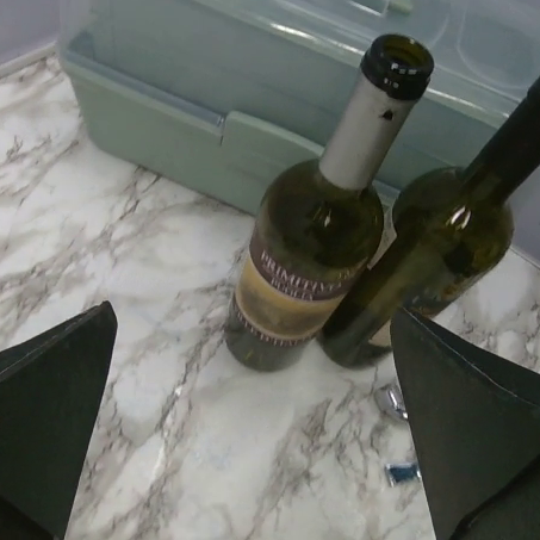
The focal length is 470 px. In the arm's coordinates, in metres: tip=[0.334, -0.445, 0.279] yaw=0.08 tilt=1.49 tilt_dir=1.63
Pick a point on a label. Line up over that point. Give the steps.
Label: at (284, 306)
Where the gripper would land: (194, 475)
Error right in the image ≈ 0.040 m
Error up in the image ≈ 0.076 m
Image right, in the arm's axes = (cos(yaw), sin(yaw)) = (cos(0.08), sin(0.08)) = (0.997, 0.080)
Image up, in the arm's axes = (-sin(yaw), cos(yaw)) = (-0.080, 0.997)
Move = error right × image right + error up × image up = 0.040 × (0.997, 0.080) + 0.076 × (-0.080, 0.997) = (0.034, 0.079) m
Goal = tip + move = (0.334, -0.445) + (0.034, 0.079) = (0.368, -0.366) m
Length of the move = √(0.034² + 0.079²) = 0.086 m
Lined up to begin with (within 0.02 m)? 0.086 ≥ 0.02, so no
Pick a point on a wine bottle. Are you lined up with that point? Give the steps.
Wine bottle: at (318, 227)
Where the gripper would land: (194, 475)
Error right in the image ≈ 0.043 m
Error up in the image ≈ 0.085 m
Image right, in the arm's axes = (cos(yaw), sin(yaw)) = (cos(0.08), sin(0.08)) = (0.997, 0.080)
Image up, in the arm's axes = (-sin(yaw), cos(yaw)) = (-0.080, 0.997)
Move = error right × image right + error up × image up = 0.043 × (0.997, 0.080) + 0.085 × (-0.080, 0.997) = (0.036, 0.088) m
Goal = tip + move = (0.334, -0.445) + (0.036, 0.088) = (0.370, -0.357) m
Length of the move = √(0.036² + 0.088²) = 0.095 m
Lined up (within 0.02 m)? 0.095 ≥ 0.02, so no
